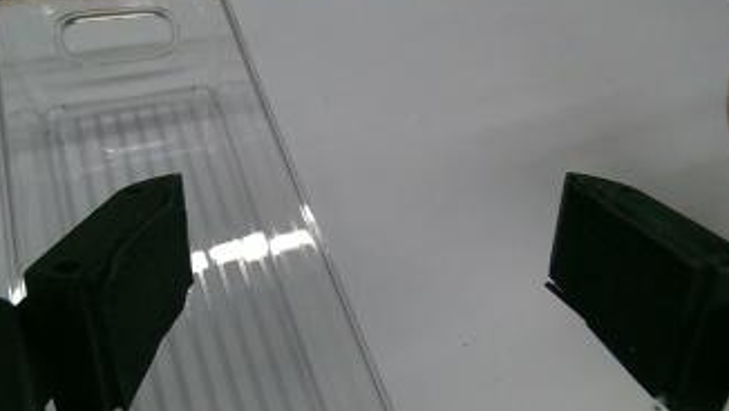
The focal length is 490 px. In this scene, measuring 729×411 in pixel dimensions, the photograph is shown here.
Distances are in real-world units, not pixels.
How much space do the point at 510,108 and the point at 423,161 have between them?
0.089 metres

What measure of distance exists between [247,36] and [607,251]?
28.0 cm

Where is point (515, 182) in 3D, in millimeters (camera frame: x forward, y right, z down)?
(314, 96, -15)

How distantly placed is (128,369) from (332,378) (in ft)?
0.535

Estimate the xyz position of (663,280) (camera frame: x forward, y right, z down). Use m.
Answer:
(0.078, 0.047, 0.012)

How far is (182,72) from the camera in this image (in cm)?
28.5

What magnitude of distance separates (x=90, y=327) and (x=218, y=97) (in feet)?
0.776

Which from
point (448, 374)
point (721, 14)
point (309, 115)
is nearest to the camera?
point (448, 374)

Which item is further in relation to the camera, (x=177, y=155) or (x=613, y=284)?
(x=177, y=155)

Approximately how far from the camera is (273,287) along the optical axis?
23.9cm

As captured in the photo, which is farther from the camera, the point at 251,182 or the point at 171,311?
the point at 251,182

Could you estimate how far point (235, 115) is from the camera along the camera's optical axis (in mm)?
281

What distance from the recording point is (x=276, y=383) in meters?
0.219

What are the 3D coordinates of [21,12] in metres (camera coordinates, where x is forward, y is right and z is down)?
(0.198, -0.146, -0.083)

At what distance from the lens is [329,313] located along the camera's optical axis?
0.790ft

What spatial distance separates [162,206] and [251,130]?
199 mm

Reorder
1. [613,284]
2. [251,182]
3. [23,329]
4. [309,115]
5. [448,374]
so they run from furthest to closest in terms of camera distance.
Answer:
[309,115] → [251,182] → [448,374] → [613,284] → [23,329]

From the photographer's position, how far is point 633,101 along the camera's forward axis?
38.5 cm

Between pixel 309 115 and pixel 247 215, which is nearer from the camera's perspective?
pixel 247 215

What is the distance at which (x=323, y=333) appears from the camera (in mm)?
235

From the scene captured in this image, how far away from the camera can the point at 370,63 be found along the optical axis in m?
0.330

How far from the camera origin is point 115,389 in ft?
0.235

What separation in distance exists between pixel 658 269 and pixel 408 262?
190 millimetres
